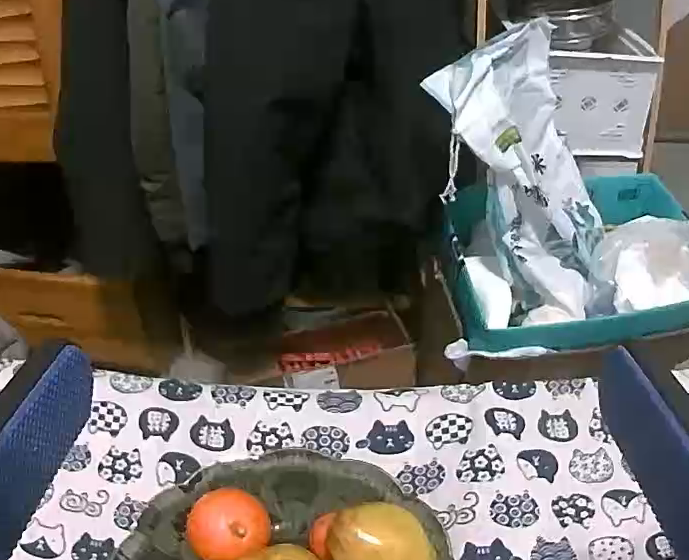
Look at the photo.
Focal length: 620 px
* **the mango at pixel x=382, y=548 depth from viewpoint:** 369 millimeters
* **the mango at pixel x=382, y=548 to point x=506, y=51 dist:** 527 millimeters
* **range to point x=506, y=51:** 637 millimeters
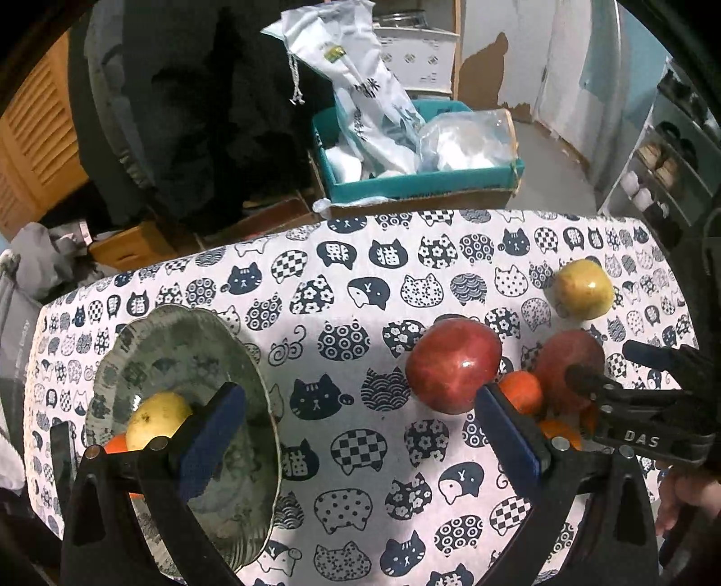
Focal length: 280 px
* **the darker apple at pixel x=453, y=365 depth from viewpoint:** 158 millimeters
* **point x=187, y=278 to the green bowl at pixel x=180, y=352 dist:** 82 millimeters
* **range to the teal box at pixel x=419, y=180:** 371 millimeters
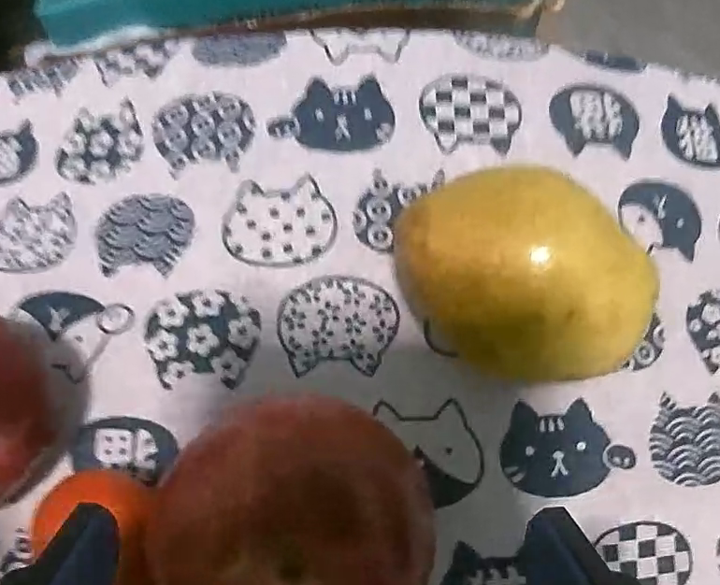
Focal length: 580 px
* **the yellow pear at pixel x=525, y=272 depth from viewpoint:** 149 millimeters
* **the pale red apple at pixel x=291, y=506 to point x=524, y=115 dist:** 178 millimeters
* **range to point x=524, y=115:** 221 millimeters
